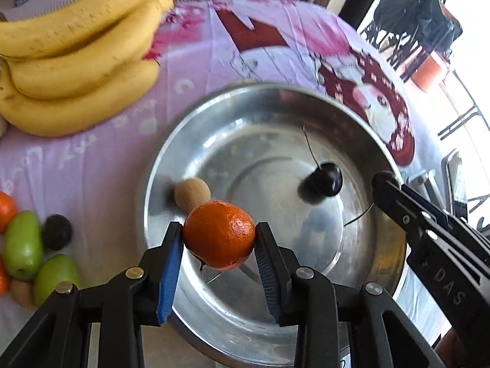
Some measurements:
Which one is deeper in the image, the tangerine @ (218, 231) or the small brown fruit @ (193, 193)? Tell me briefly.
The small brown fruit, by depth.

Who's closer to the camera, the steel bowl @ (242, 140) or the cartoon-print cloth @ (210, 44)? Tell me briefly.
The nearer one is the steel bowl.

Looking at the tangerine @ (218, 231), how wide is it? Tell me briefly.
Maybe 3.5 cm.

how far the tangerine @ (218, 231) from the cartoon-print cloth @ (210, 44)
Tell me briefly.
Roughly 24.1 cm.

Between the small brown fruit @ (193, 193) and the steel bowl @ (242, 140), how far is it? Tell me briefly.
~7.2 cm

